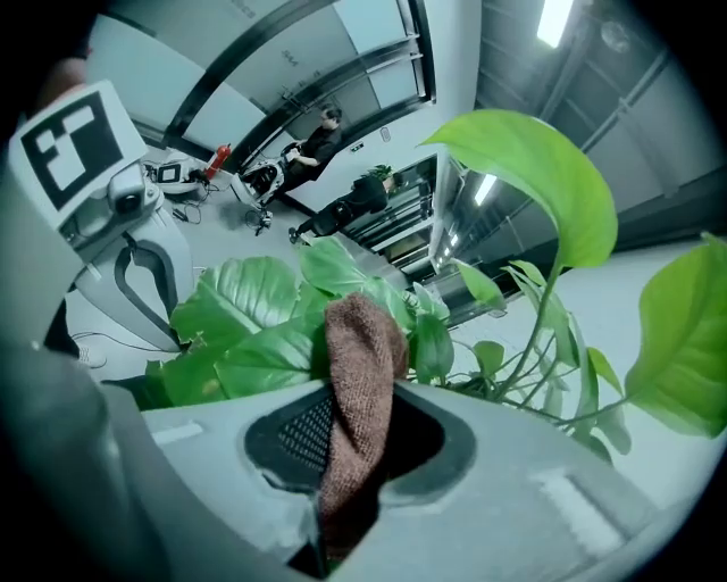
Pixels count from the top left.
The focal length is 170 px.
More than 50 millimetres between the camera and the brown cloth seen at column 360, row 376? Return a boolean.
True
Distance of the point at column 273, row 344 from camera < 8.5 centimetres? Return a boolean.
False
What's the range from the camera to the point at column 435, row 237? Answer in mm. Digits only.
4429
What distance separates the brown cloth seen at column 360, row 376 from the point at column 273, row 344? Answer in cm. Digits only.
8.1
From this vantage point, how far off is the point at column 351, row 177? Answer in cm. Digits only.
248.7
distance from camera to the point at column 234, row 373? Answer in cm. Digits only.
9.6
